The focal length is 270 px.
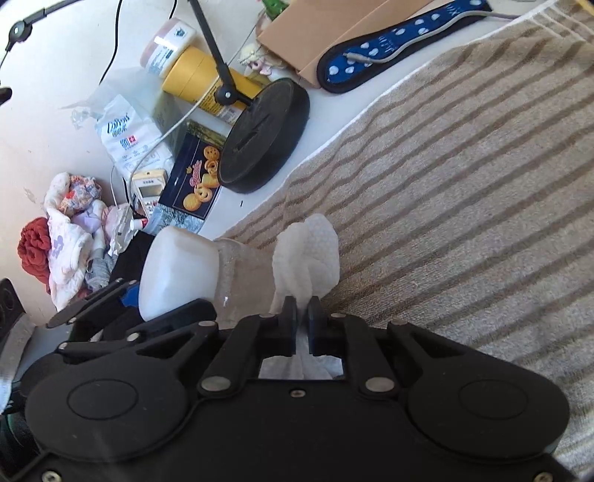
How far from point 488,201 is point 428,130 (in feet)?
0.218

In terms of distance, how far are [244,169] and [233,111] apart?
0.520 feet

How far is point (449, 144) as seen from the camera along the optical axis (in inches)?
5.65

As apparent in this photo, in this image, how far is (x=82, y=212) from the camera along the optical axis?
1.634 ft

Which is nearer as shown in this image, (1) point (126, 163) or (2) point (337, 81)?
(2) point (337, 81)

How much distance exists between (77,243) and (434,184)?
57.1 cm

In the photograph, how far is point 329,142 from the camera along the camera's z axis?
0.764 ft

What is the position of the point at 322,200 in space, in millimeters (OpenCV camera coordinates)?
(19, -30, 216)

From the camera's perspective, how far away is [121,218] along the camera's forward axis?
0.399 meters

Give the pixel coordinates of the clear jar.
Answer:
(241, 274)

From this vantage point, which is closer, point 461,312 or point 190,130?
point 461,312

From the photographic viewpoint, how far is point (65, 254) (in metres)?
0.406

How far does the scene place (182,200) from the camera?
383 mm

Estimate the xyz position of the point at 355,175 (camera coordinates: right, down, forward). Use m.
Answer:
(0.042, -0.046, 0.196)

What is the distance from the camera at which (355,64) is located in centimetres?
23.2

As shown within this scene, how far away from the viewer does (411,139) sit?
16.7 cm

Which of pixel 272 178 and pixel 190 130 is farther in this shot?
pixel 190 130

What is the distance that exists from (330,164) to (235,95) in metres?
0.190
